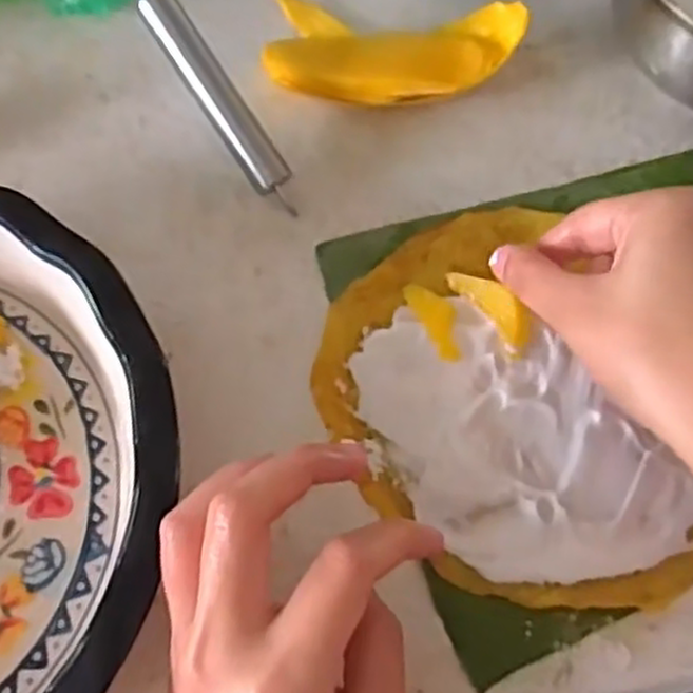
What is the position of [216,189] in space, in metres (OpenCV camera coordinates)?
(-0.063, -0.076, 0.389)

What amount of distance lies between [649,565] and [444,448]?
83 millimetres

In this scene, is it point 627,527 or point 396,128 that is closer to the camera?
point 627,527

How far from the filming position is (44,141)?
1.299 ft

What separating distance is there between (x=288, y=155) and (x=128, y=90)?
0.318ft

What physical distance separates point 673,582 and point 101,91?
33.9cm

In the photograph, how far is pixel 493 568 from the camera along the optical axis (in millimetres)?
317

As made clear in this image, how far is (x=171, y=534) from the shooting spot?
9.72 inches

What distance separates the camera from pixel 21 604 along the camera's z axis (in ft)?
0.969

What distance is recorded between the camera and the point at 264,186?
1.230 feet

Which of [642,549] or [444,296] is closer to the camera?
[642,549]

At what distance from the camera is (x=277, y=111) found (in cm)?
40.4

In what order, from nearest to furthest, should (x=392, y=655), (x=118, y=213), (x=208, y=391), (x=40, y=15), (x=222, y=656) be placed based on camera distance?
(x=222, y=656) → (x=392, y=655) → (x=208, y=391) → (x=118, y=213) → (x=40, y=15)

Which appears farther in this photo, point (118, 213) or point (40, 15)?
point (40, 15)

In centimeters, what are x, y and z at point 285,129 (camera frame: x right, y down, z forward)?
(-3.0, -10.6, 39.9)

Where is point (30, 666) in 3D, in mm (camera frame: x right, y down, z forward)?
(-112, 113, 287)

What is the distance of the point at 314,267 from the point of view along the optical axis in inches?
14.70

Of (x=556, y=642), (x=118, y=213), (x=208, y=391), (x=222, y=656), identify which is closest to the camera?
(x=222, y=656)

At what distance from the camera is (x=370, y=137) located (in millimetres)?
406

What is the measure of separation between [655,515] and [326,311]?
0.497ft

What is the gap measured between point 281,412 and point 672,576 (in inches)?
6.14

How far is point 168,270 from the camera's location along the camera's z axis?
0.368 meters

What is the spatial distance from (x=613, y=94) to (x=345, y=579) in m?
0.302
